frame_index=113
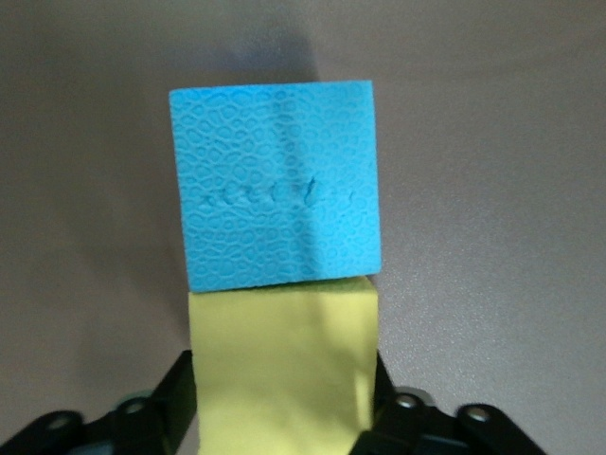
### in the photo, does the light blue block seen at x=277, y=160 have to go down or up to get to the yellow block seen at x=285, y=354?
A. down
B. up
A.

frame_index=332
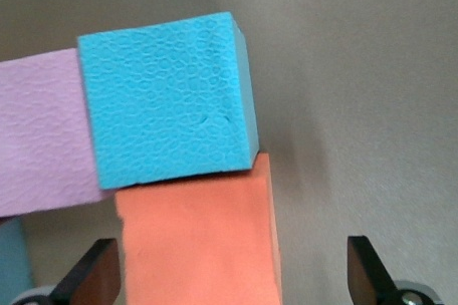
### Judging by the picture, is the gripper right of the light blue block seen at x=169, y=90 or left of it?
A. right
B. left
A.

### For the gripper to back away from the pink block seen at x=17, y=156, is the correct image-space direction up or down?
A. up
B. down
B.

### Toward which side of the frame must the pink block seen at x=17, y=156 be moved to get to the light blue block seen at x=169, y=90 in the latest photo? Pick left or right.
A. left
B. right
B.

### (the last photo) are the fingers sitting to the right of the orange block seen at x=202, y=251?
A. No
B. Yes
B.

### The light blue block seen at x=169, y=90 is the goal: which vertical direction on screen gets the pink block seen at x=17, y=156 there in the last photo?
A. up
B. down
A.

